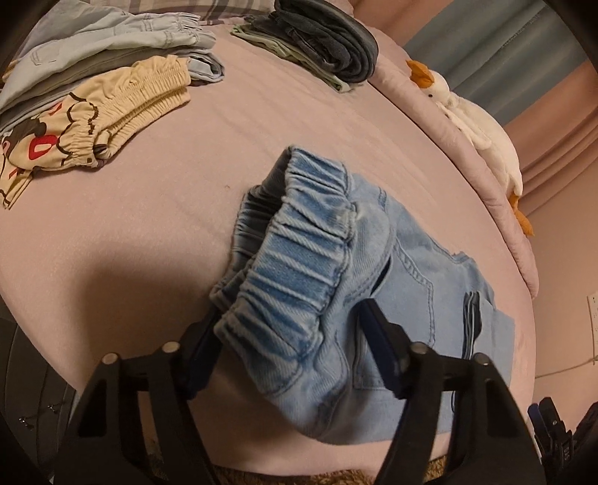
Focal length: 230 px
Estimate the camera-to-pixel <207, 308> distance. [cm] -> I'd estimate 10.2 centimetres.
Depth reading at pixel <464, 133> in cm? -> It's roughly 51.6 centimetres from the lens.
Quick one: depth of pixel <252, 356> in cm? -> About 6.8 centimetres.
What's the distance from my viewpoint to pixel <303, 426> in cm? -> Approximately 6.9 centimetres.
